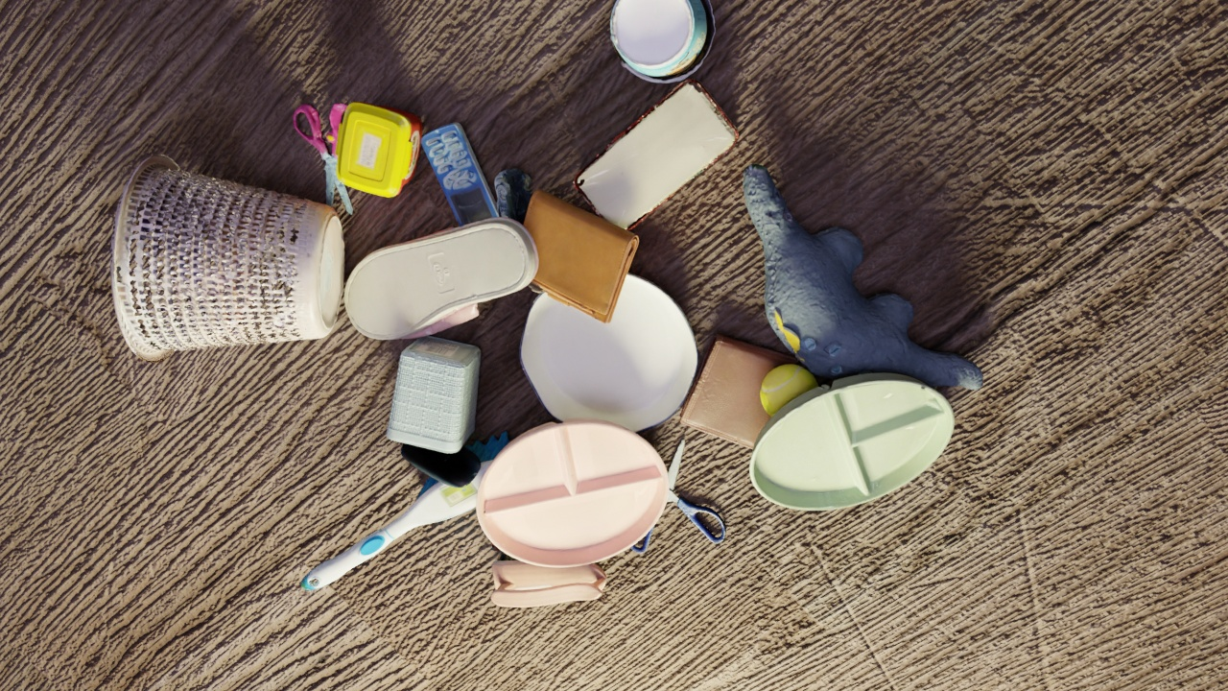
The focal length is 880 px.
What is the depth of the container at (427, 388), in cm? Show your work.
Opposite edges: (444, 339), (424, 449)
True size parallel to the image plane ≈ 13.3 cm
Apparent size = √((444 - 424)² + (449 - 339)²) = 112 px
Distance = focal length · true size / apparent size = 880 · 13.3 / 112 = 104.5 cm
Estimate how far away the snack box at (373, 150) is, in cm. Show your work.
Opposite edges: (379, 106), (379, 196)
True size parallel to the image plane ≈ 9.8 cm
Apparent size = 196 - 106 = 90 px
Distance = focal length · true size / apparent size = 880 · 9.8 / 90 = 95.8 cm
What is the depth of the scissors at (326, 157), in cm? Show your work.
Opposite edges: (340, 103), (347, 214)
True size parallel to the image plane ≈ 12.8 cm
Apparent size = √((347 - 340)² + (214 - 103)²) = 111 px
Distance = focal length · true size / apparent size = 880 · 12.8 / 111 = 101.5 cm
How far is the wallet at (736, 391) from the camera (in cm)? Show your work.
Opposite edges: (752, 344), (716, 436)
True size parallel to the image plane ≈ 11.5 cm
Apparent size = √((752 - 716)² + (436 - 344)²) = 99 px
Distance = focal length · true size / apparent size = 880 · 11.5 / 99 = 102.2 cm
